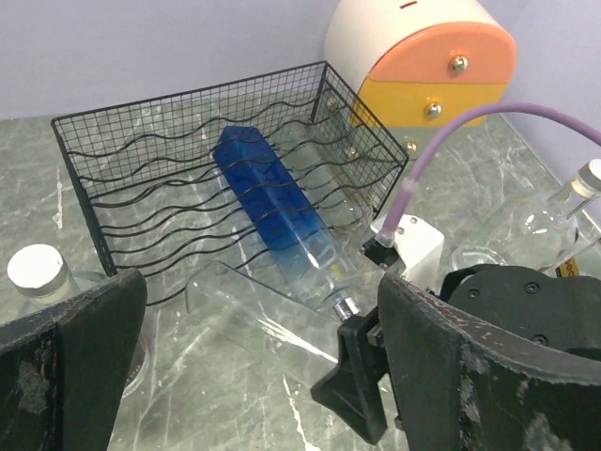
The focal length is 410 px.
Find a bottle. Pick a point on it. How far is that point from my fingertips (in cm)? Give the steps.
Where the fingertips would meet: at (261, 275), depth ≈ 14.9 cm
Bottle: at (526, 237), depth ≈ 47.8 cm
Forward = object depth − fingertip depth = 47.8 − 14.9 = 32.9 cm
Right of the fingertips ≈ 30.1 cm
Down from the fingertips ≈ -0.7 cm
Straight-line distance = √(forward² + right² + down²) = √(32.9² + 30.1² + (-0.7)²) = 44.6 cm
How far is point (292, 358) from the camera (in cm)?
48.6
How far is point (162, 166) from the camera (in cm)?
61.6
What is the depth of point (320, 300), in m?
0.53
